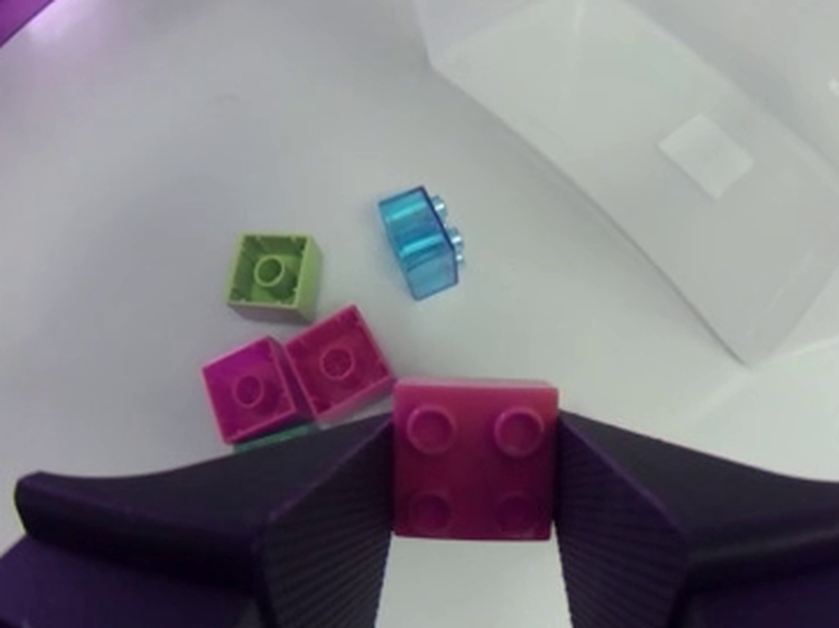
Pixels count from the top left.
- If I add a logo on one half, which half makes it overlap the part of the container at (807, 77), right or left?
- right
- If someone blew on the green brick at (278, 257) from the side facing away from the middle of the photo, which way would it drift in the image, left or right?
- right
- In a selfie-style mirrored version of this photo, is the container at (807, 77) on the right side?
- no
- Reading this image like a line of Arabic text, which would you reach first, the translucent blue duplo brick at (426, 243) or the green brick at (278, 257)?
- the translucent blue duplo brick
